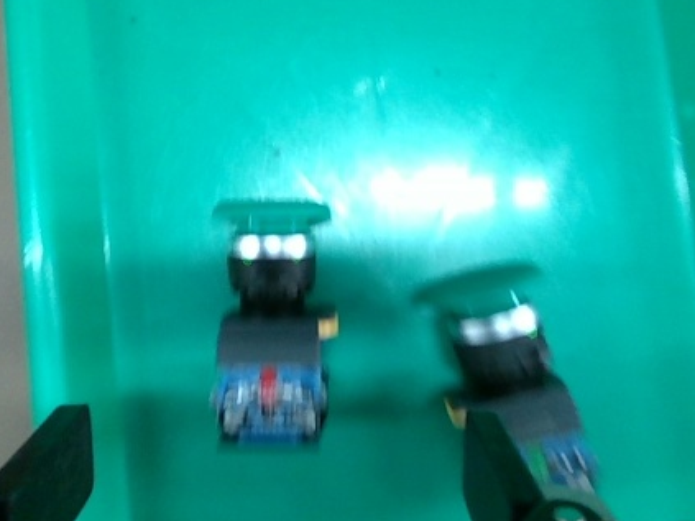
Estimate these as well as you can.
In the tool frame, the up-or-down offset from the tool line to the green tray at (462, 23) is 0.114 meters up.
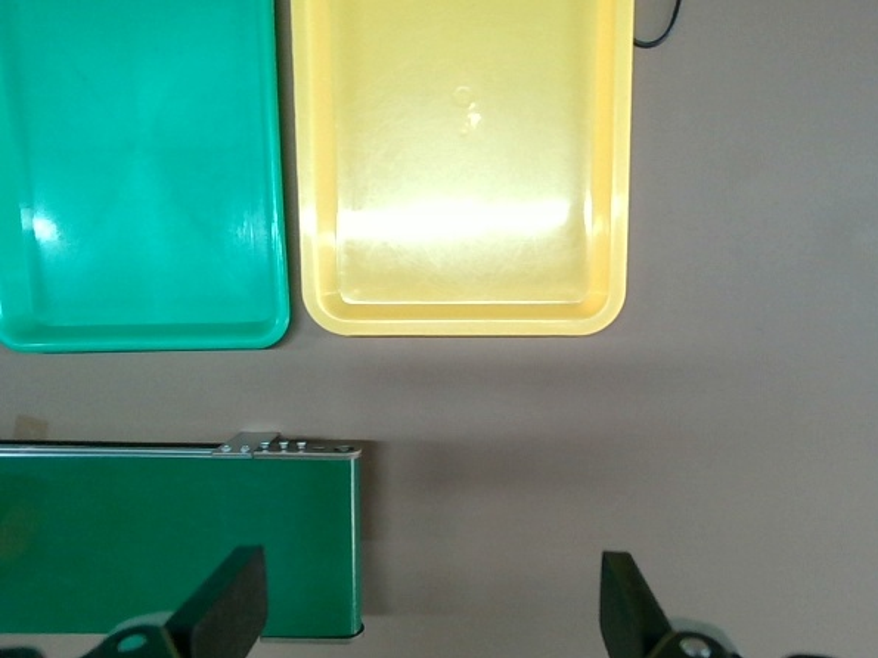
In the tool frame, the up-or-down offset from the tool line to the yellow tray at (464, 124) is 0.215 meters up.
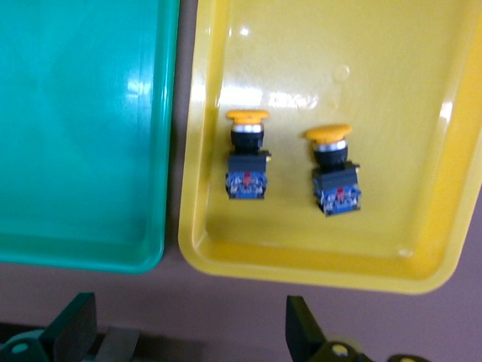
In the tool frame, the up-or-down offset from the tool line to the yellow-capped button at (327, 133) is 0.090 meters up.
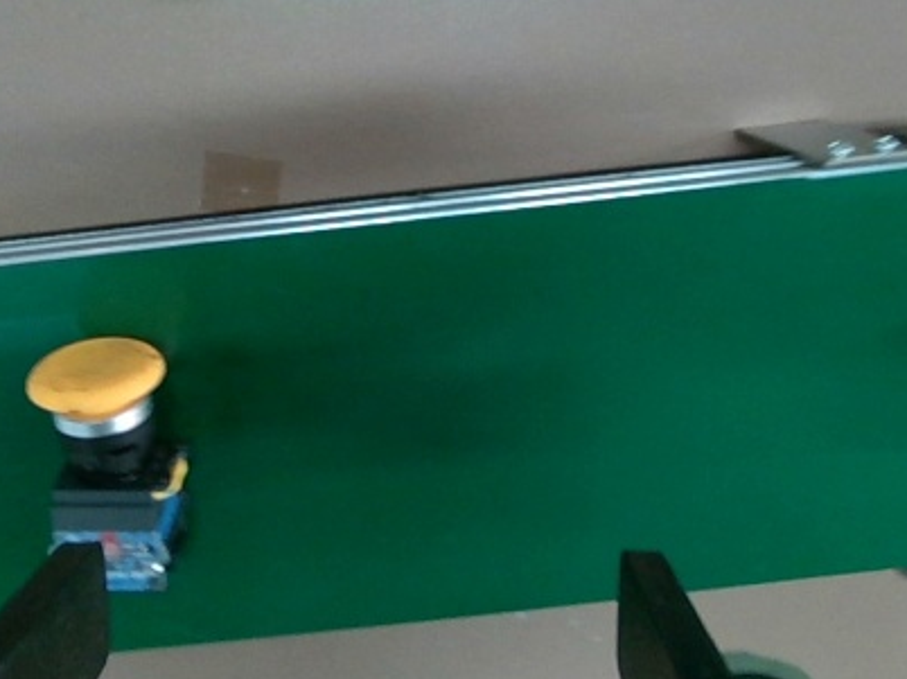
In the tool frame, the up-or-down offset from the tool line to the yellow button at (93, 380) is 0.011 meters up.
